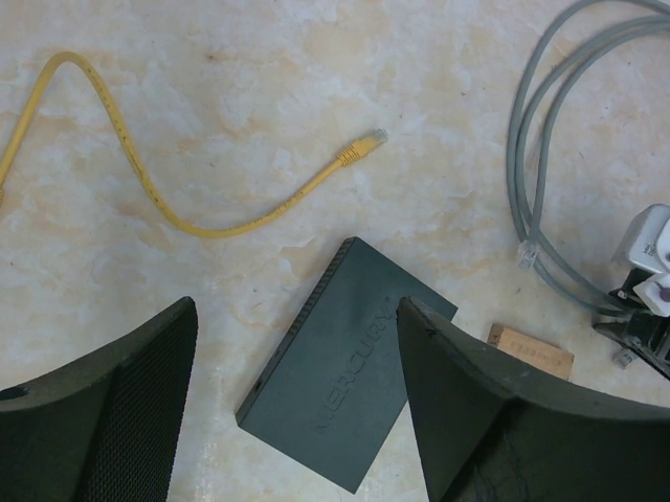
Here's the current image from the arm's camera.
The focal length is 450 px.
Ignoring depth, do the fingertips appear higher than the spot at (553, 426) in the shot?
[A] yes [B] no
A

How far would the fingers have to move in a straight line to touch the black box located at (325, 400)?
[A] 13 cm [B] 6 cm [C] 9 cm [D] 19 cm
D

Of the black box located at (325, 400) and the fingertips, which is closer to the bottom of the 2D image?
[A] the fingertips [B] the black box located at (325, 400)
B

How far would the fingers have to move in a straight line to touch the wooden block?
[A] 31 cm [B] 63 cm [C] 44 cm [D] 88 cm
A

